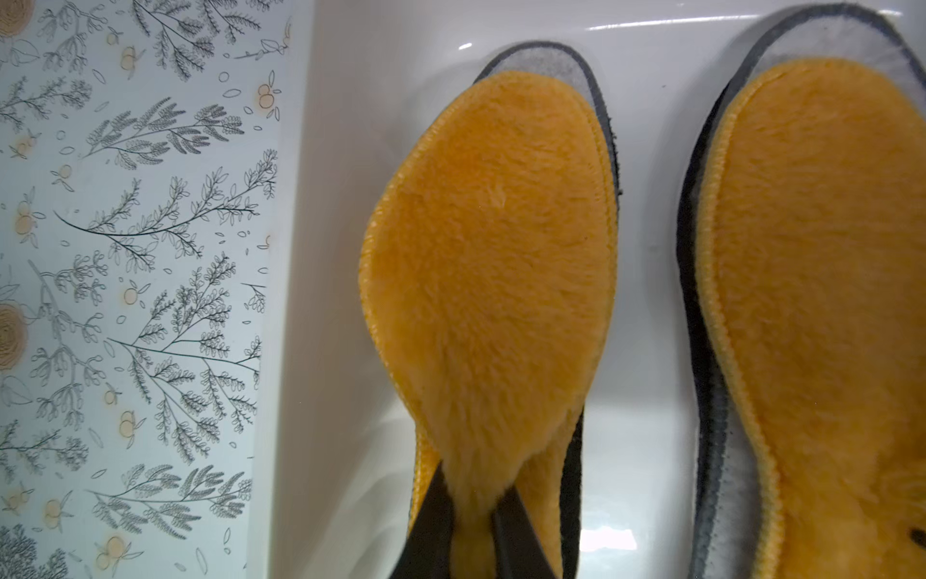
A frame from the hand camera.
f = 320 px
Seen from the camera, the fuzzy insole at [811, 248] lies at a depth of ten centimetres.
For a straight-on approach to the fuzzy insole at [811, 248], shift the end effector eleven centimetres to the right and five centimetres up.
